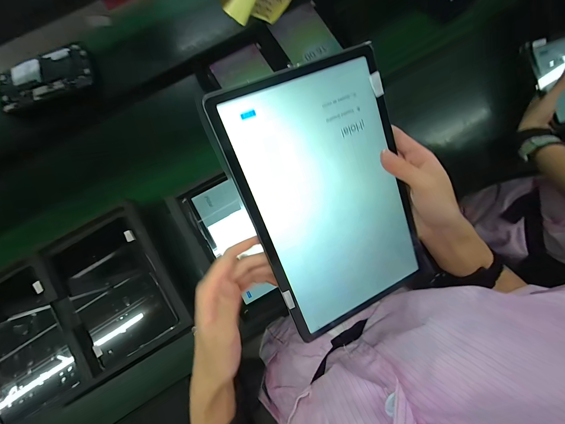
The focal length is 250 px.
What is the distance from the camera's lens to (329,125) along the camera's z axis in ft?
0.786

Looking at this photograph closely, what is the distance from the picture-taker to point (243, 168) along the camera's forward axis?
21.9 cm

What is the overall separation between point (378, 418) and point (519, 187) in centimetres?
61.3

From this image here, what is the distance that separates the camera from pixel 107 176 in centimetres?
64.0

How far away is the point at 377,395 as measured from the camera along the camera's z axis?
221 mm

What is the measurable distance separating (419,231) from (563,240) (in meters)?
0.393

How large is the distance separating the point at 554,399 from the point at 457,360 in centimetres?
5.4

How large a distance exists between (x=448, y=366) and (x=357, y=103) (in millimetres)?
240

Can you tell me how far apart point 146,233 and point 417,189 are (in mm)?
499

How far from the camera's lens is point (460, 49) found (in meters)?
0.863

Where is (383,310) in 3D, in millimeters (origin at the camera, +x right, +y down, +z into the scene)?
(124, 121, 312)

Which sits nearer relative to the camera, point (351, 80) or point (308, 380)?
point (351, 80)

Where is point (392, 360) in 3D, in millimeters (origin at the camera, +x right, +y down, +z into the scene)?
(104, 141, 241)

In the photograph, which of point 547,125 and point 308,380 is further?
point 547,125

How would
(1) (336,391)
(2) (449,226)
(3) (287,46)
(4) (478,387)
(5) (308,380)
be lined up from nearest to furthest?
(4) (478,387) < (1) (336,391) < (2) (449,226) < (5) (308,380) < (3) (287,46)

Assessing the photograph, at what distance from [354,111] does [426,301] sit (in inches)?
8.15

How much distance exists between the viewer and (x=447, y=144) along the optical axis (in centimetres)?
69.2

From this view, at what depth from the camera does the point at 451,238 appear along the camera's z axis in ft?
0.901

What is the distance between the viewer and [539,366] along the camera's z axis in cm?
17.9

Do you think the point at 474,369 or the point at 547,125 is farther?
the point at 547,125

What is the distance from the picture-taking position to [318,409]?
0.233 meters

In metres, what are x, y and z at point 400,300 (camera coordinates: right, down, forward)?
(0.139, 0.105, 0.300)

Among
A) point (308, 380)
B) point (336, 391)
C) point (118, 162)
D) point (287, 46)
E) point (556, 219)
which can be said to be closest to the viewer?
point (336, 391)
